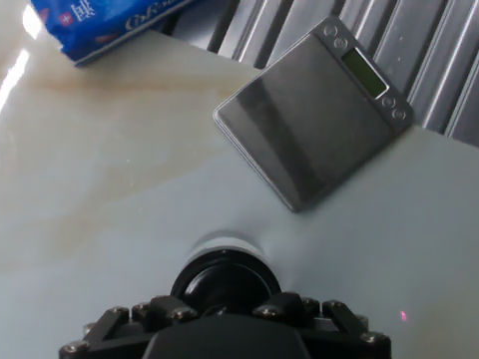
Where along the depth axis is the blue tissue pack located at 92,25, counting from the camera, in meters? ~0.317 meters
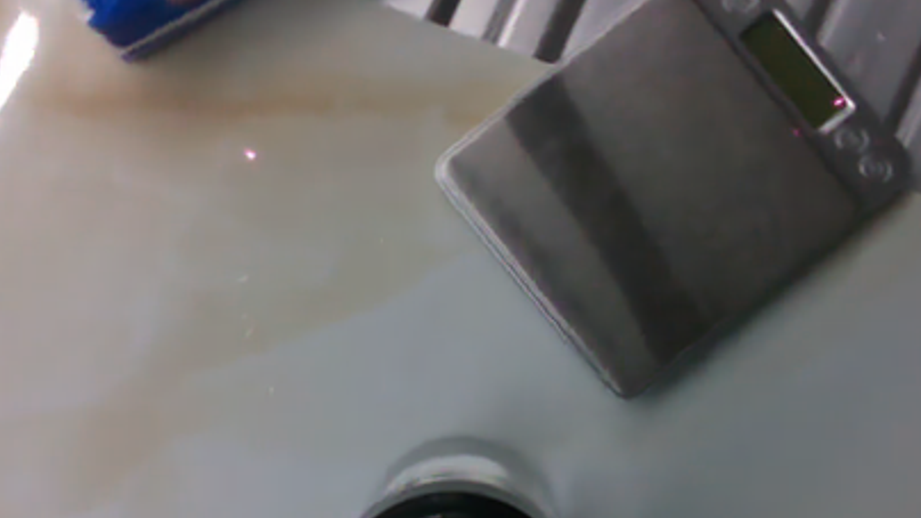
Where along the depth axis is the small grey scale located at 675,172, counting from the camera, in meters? ~0.339 meters
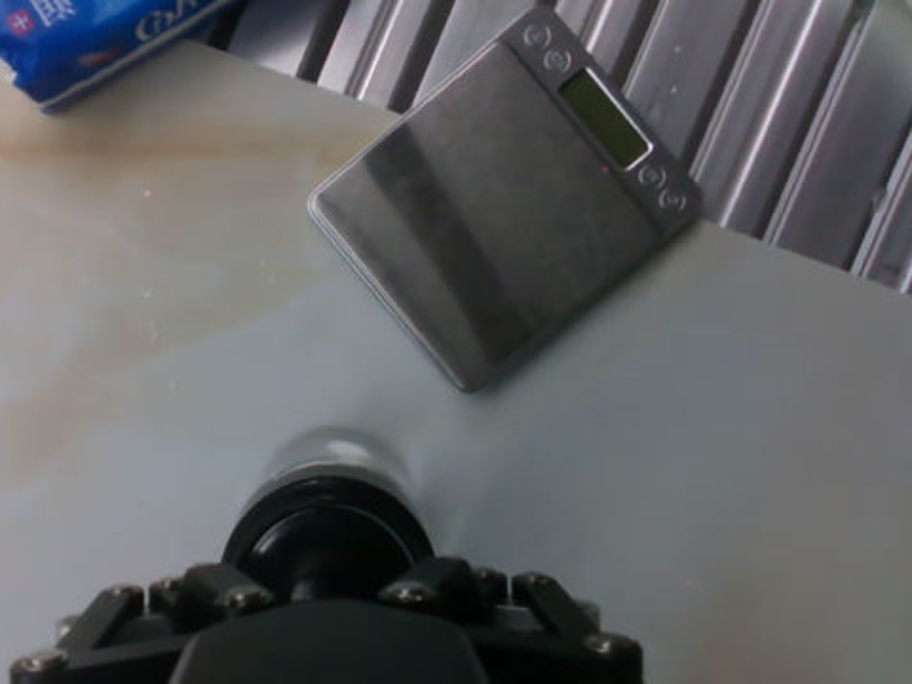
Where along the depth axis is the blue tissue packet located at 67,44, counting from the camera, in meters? ~0.318 meters
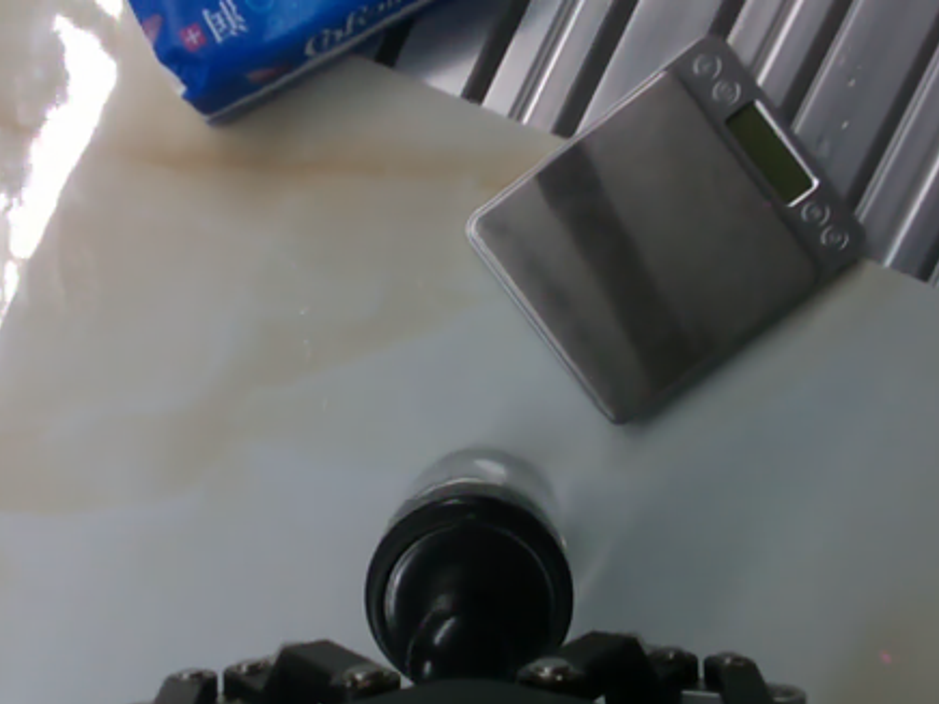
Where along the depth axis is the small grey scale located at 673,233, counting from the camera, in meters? ~0.387 meters
